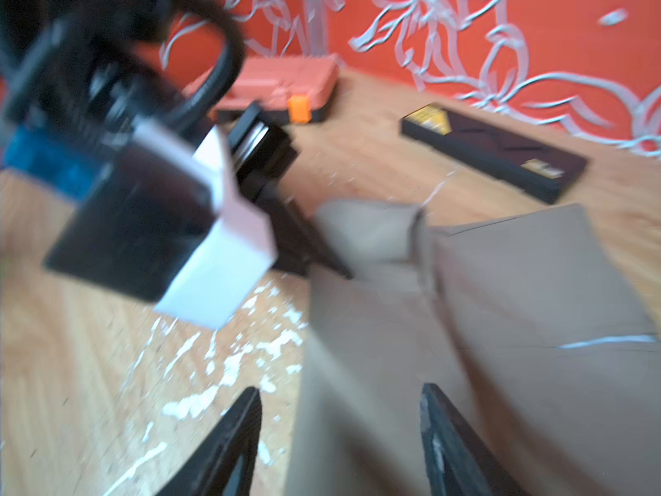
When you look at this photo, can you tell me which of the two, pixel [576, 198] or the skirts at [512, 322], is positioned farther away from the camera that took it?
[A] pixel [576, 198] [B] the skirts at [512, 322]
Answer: A
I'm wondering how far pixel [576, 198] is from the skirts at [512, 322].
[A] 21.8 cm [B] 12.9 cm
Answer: A
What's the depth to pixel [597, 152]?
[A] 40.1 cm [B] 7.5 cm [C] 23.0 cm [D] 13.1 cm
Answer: A
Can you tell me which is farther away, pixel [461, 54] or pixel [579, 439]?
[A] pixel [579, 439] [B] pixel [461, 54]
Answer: B
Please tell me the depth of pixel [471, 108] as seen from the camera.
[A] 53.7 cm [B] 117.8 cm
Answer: A
